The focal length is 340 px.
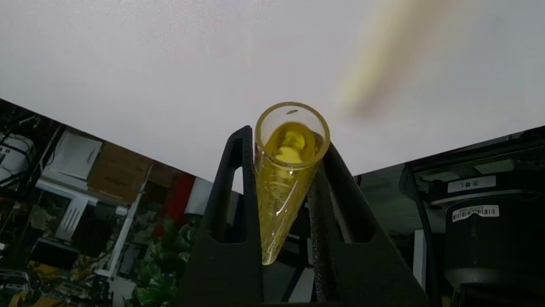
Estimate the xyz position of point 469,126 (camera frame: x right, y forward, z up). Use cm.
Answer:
(13.5, 24.0, 1.8)

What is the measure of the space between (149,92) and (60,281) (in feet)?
9.28

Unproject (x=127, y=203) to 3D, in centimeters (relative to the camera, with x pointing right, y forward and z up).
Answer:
(-102.8, 233.1, -35.2)

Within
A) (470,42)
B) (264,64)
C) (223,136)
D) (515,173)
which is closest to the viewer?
(470,42)

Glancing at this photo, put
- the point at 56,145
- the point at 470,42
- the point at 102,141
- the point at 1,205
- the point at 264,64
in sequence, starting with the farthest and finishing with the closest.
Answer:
the point at 102,141 → the point at 56,145 → the point at 1,205 → the point at 264,64 → the point at 470,42

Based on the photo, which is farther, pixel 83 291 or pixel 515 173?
pixel 83 291

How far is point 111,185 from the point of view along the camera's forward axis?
7.300 feet

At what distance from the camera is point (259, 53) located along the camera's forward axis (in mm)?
216

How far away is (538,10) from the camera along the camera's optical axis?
0.15 m

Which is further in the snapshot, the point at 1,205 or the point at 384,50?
the point at 1,205

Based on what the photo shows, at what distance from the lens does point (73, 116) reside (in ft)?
1.26

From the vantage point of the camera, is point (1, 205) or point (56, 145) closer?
point (1, 205)

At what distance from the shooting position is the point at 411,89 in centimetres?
21.6

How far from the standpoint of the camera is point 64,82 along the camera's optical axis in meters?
0.31

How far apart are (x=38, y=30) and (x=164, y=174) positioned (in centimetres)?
303.6

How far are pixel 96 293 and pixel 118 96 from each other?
9.182ft

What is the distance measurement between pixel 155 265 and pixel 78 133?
119.6 centimetres

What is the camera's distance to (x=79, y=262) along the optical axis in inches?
96.90

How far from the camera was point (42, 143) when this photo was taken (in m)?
2.19

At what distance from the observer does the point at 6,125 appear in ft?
3.61

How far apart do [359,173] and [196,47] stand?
20.7cm

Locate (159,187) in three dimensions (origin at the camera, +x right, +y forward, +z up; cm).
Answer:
(-121.9, 357.0, -36.0)

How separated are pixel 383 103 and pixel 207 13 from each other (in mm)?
129
